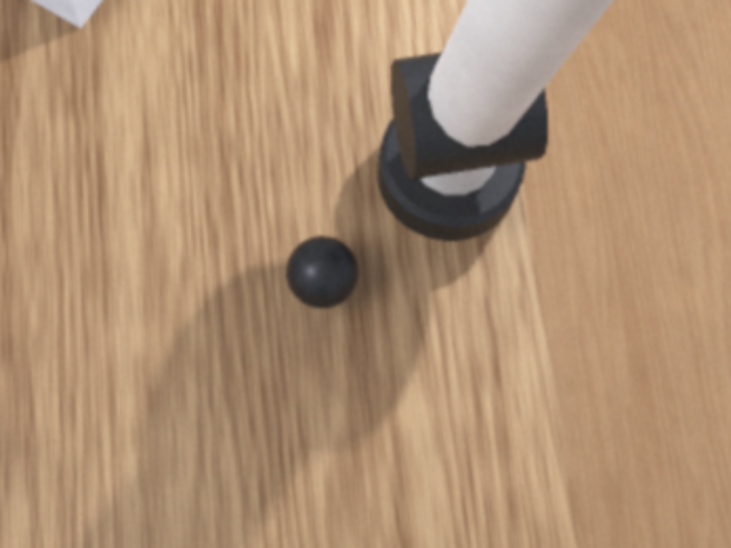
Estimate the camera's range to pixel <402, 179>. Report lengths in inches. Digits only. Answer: 31.5
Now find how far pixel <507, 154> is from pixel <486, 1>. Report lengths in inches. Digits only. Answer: 7.6
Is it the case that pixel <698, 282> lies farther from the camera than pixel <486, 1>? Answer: Yes
